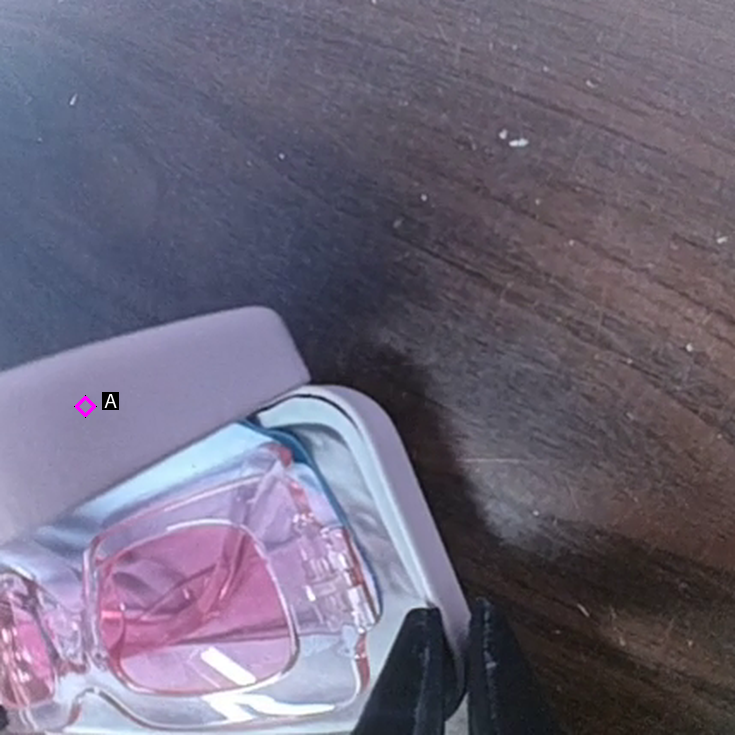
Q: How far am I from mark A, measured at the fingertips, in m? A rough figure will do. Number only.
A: 0.07
